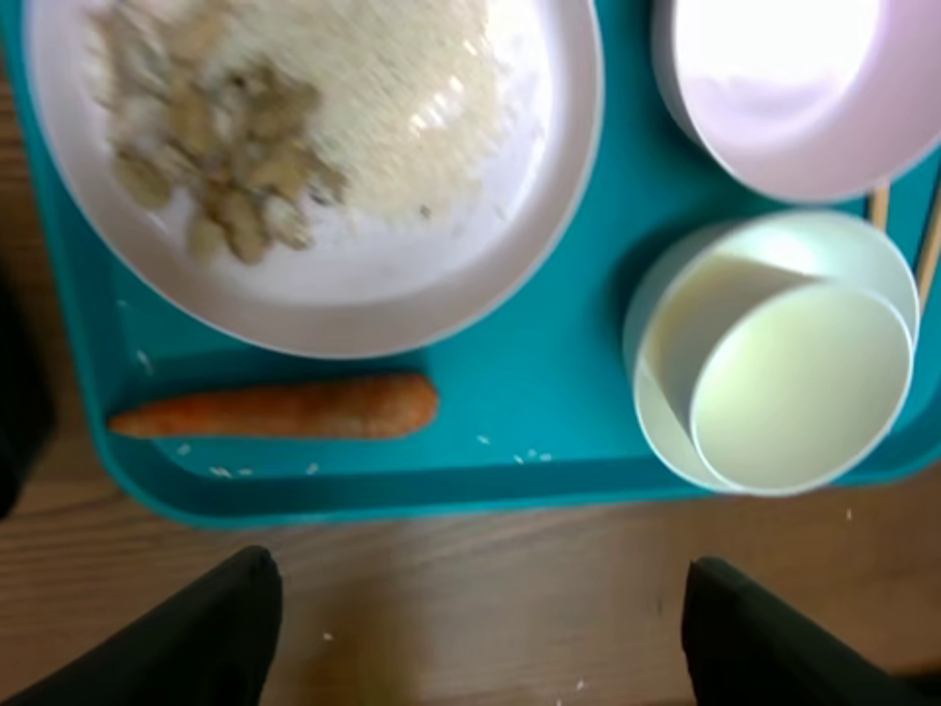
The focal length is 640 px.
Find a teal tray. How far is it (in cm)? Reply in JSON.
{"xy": [528, 375], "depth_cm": 28.7}
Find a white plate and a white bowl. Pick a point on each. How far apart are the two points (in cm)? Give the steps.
White plate: at (361, 297), depth ≈ 25.7 cm
White bowl: at (820, 246), depth ≈ 23.4 cm
Offset in the image plane ≈ 17.4 cm
Depth offset = 25.7 − 23.4 = 2.3 cm
Distance = √(offset in the image plane² + depth offset²) = √(17.4² + 2.3²) = 17.6 cm
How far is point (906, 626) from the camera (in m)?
0.403
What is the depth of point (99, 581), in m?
0.295
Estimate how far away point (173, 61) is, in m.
0.205
